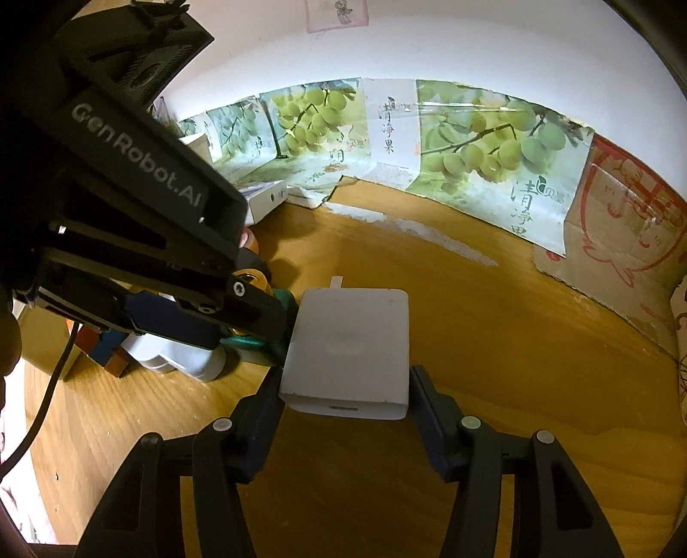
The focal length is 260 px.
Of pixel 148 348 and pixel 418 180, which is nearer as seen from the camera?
pixel 148 348

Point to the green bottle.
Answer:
(285, 298)

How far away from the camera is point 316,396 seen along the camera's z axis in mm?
98

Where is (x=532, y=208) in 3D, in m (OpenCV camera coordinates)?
(0.173, -0.080, 0.192)

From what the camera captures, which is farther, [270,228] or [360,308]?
[270,228]

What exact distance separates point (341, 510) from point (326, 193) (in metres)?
0.257

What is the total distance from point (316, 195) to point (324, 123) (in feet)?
0.319

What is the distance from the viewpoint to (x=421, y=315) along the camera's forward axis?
15.7 centimetres

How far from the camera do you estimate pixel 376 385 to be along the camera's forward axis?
0.098 meters

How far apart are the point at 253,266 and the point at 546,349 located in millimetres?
196

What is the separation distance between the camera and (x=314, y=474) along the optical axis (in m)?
0.105

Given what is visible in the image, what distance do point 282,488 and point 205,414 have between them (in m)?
0.063

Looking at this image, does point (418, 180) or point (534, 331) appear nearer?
point (534, 331)

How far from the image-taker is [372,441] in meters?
0.113

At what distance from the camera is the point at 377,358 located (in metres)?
0.105

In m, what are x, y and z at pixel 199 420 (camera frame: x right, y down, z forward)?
(-0.087, 0.074, 0.125)

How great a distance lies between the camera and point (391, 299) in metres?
0.122

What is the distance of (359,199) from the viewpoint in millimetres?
243
